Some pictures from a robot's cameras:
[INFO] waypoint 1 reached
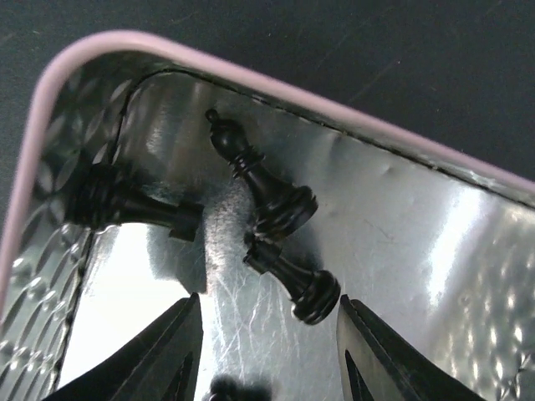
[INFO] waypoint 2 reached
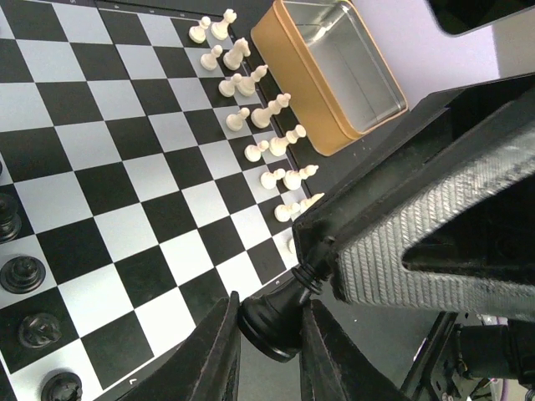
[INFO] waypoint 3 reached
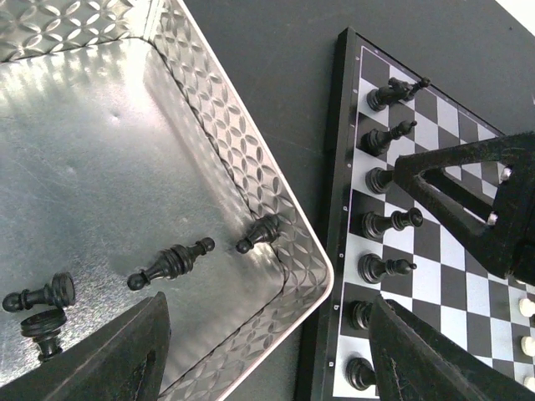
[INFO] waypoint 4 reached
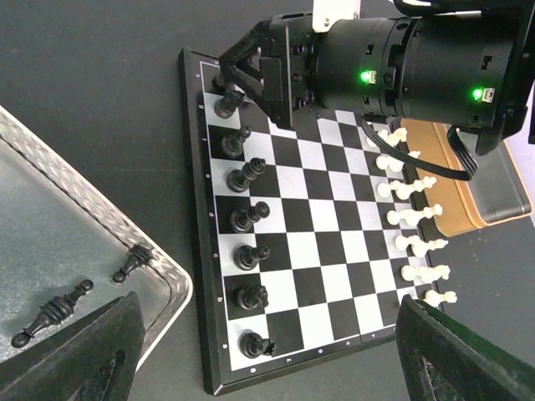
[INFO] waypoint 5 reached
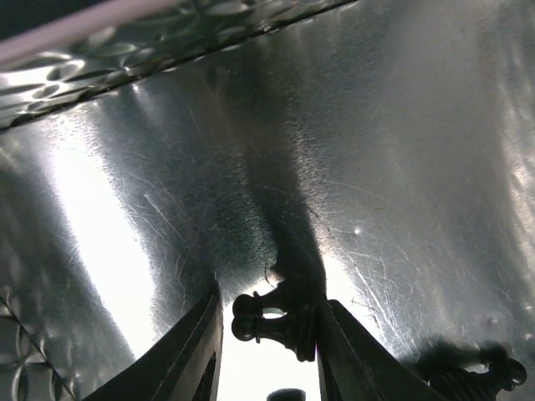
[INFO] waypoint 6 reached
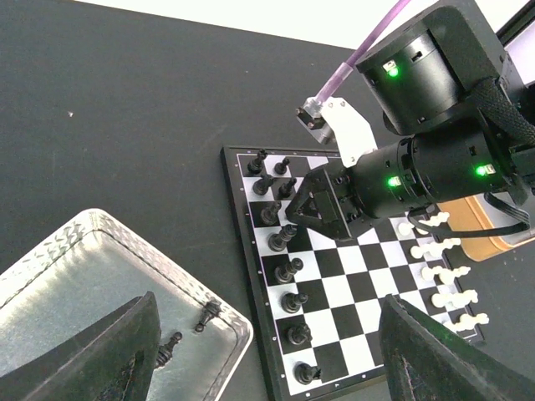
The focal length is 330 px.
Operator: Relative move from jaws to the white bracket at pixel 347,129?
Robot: The move is 6.4 centimetres right, 0.6 centimetres up and 21.2 centimetres forward.
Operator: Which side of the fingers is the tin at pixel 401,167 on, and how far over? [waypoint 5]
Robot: Probably 3.5 centimetres right.
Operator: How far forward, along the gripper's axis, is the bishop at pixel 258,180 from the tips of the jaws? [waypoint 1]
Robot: Estimated 0.8 centimetres.
